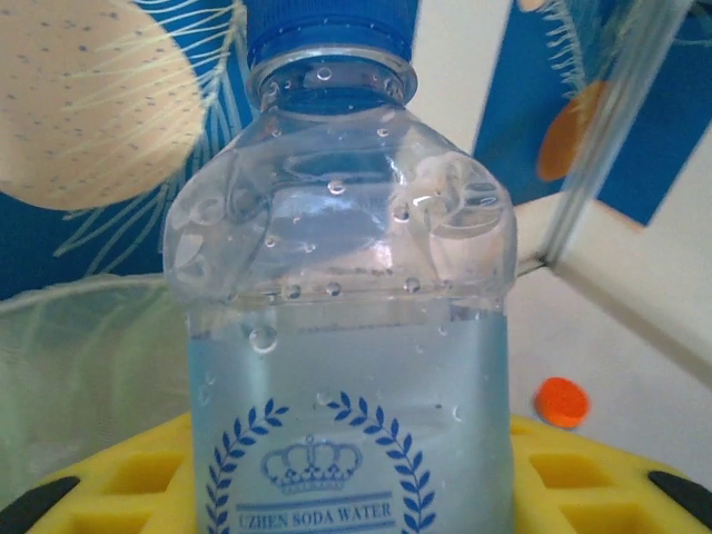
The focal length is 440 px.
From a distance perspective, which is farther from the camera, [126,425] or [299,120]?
[126,425]

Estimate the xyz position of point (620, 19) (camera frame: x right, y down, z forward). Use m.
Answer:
(0.352, -0.330, 0.579)

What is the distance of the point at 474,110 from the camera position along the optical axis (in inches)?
21.14

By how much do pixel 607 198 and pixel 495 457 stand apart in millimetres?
798

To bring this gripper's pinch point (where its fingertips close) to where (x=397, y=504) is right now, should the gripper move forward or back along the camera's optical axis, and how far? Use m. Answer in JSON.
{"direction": "back", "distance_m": 0.041}

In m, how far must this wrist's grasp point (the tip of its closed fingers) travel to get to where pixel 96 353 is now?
0.277

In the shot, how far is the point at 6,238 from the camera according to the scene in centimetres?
34.6

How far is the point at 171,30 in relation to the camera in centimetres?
32.2

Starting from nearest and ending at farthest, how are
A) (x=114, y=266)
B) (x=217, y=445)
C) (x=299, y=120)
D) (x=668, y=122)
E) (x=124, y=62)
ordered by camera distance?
1. (x=217, y=445)
2. (x=299, y=120)
3. (x=124, y=62)
4. (x=114, y=266)
5. (x=668, y=122)

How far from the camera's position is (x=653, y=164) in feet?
2.163

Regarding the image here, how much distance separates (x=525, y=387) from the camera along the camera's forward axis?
59.1 centimetres

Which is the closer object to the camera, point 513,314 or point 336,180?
point 336,180

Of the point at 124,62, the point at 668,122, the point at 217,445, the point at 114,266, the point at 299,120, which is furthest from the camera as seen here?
the point at 668,122

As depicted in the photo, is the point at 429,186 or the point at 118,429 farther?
the point at 118,429

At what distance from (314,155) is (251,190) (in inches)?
0.48

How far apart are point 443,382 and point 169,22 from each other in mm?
358

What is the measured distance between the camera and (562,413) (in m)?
0.439

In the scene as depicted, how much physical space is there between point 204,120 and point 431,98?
0.826ft

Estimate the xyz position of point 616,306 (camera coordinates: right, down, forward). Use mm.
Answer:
(449, 69, 749)

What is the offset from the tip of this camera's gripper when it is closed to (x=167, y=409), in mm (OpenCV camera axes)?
(-154, 80, 256)

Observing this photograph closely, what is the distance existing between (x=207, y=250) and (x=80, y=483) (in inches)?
1.50

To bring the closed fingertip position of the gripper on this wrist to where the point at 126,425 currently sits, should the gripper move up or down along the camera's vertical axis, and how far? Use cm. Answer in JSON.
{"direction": "down", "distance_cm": 9.1}

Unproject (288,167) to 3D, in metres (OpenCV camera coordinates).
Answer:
(-0.011, -0.017, 0.073)

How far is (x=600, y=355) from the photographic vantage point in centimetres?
64.6

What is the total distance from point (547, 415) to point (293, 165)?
461 mm

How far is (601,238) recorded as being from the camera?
0.764 metres

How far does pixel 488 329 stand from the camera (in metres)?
0.064
